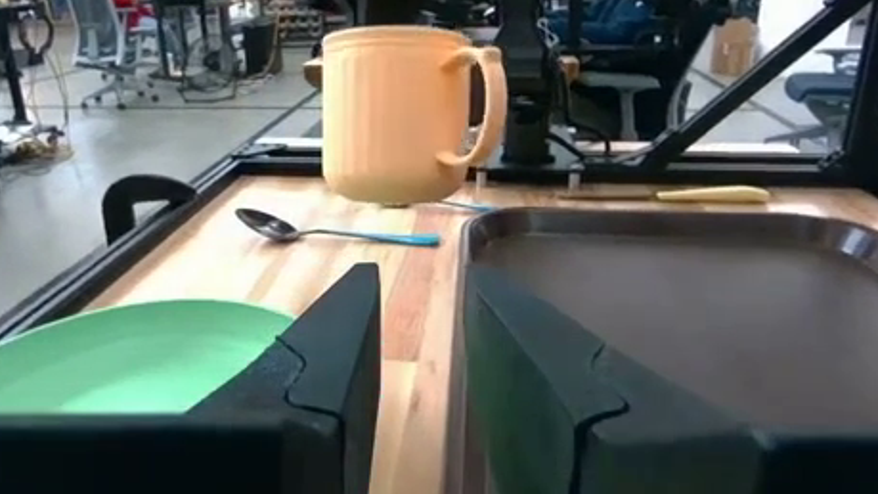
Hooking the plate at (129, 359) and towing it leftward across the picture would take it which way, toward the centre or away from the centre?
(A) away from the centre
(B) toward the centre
A
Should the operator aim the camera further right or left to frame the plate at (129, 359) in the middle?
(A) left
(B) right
A
